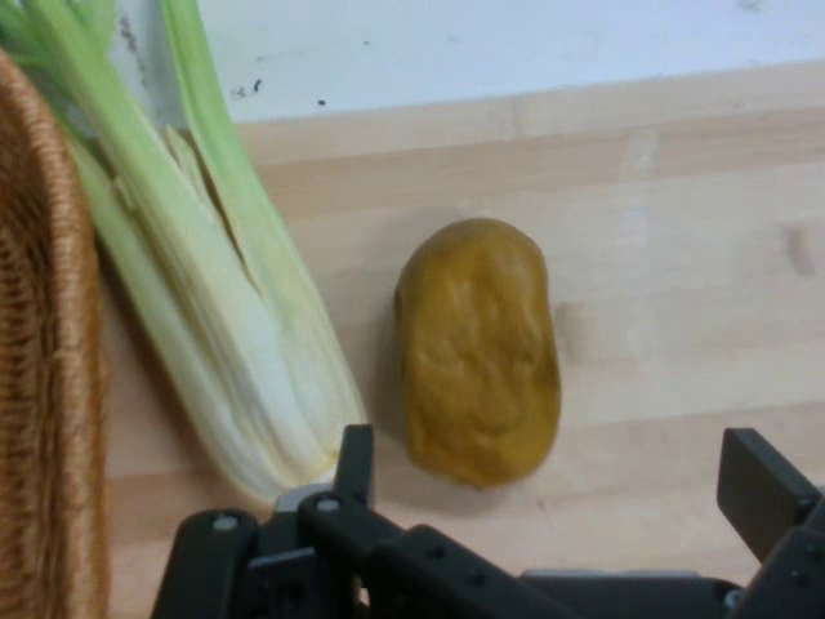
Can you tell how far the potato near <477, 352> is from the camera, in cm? 25.1
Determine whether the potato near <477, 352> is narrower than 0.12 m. yes
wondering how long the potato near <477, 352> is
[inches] 3.6
